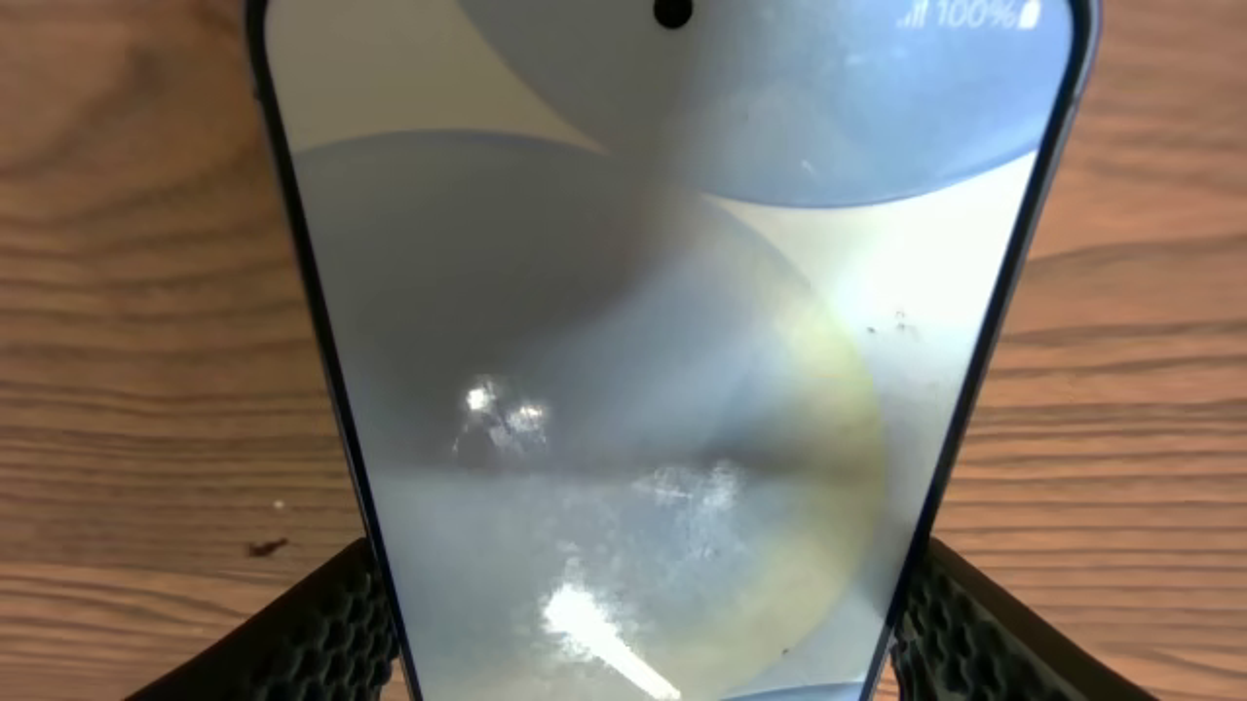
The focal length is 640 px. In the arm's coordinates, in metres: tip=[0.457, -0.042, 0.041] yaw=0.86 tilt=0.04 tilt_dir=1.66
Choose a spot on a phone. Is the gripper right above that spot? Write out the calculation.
Phone: at (665, 213)
Spot straight below the gripper: (619, 575)
Offset right in the image ≈ 0.004 m
Offset up in the image ≈ 0.057 m
Image right, in the arm's axes = (cos(yaw), sin(yaw)) = (cos(0.86), sin(0.86)) = (0.652, 0.758)
Image up, in the arm's axes = (-sin(yaw), cos(yaw)) = (-0.758, 0.652)
Move = offset right × image right + offset up × image up = 0.004 × (0.652, 0.758) + 0.057 × (-0.758, 0.652) = (-0.041, 0.040) m
New position = tip + move = (0.457, -0.042) + (-0.041, 0.040) = (0.416, -0.002) m
Distance to move = √((-0.041)² + 0.040²) = 0.057 m
Lined up (within 0.02 m)? 0.057 ≥ 0.02, so no
